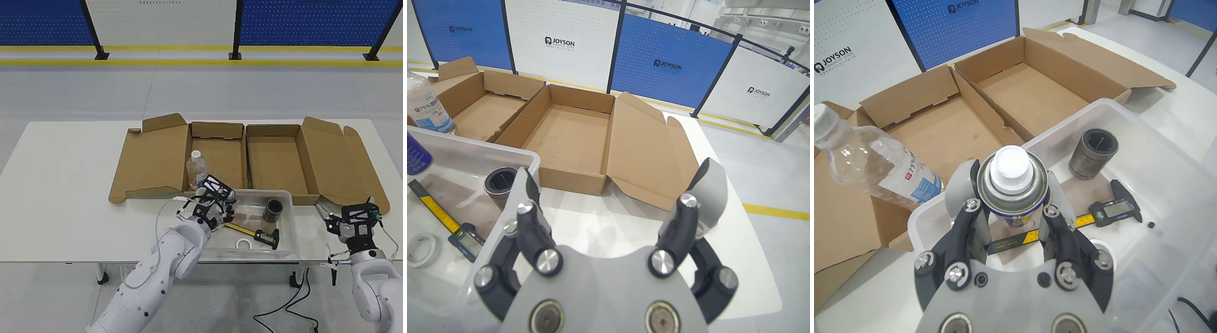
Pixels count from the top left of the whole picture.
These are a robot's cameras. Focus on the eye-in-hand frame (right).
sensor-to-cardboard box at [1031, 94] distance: 371 mm
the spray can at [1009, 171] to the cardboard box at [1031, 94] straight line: 348 mm
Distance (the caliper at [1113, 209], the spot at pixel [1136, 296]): 113 mm
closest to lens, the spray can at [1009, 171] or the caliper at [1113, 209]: the spray can
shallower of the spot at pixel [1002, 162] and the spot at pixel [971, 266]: the spot at pixel [971, 266]
